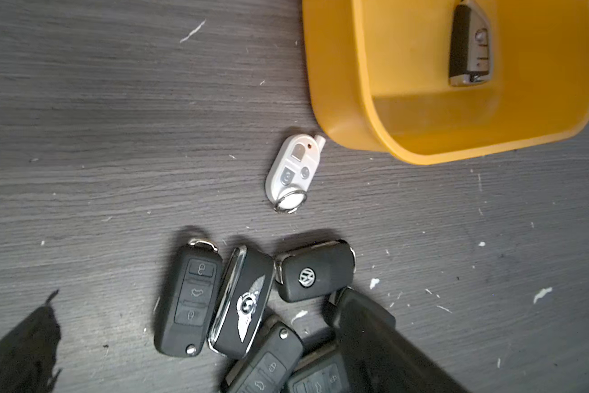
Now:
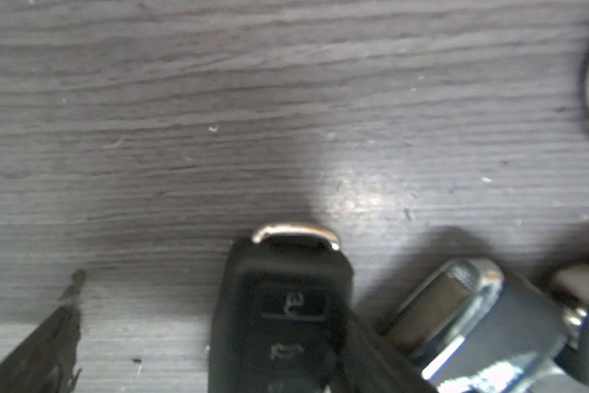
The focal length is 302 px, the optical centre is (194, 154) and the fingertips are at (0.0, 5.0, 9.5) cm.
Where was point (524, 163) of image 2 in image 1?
[258, 220]
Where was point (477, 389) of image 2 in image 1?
[249, 297]
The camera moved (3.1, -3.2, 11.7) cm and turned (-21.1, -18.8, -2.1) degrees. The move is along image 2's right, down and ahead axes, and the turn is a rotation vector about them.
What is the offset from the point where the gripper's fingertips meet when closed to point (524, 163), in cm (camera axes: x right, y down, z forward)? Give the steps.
In image 1: (258, 220)
Lens distortion: small
Without the rotation = (258, 220) rotated by (21.1, 18.8, 2.1) degrees = (372, 112)
Parallax in x = 372 - 524 = -152 px
Pixels from centre = 372 - 194 = 178 px
Depth = (focal length * move right - pixels from centre * move ahead) / parallax = (302 * 3.1 - 178 * 11.7) / (-152) = (936.2 - 2082.6) / (-152) = -1146.4 / (-152) = 7.5 cm
Right of the camera = (x - centre x) * depth / focal length = (524 - 194) * 7.5 / 302 = 8.2 cm
Down from the camera = (y - centre y) * depth / focal length = (163 - 154) * 7.5 / 302 = 0.2 cm
Offset = (right, down, depth) - fingertips = (8.2, 0.2, 7.5) - (0.0, 5.0, 9.5) = (8.2, -4.8, -2.0) cm
Between the fingers? no
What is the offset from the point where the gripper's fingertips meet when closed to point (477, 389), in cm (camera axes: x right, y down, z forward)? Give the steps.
In image 1: (249, 297)
Lens distortion: small
Without the rotation = (249, 297) rotated by (21.1, 18.8, 2.1) degrees = (347, 188)
Parallax in y = 188 - 389 = -201 px
Pixels from centre = 188 - 154 = 34 px
Depth = (focal length * move down - pixels from centre * move ahead) / parallax = (302 * (-3.2) - 34 * 11.7) / (-201) = (-966.4 - 397.8) / (-201) = -1364.2 / (-201) = 6.8 cm
Right of the camera: about 6.4 cm
Down from the camera: about 5.0 cm
Offset = (right, down, depth) - fingertips = (6.4, 5.0, 6.8) - (0.0, 5.0, 9.5) = (6.4, 0.0, -2.7) cm
Between the fingers? no
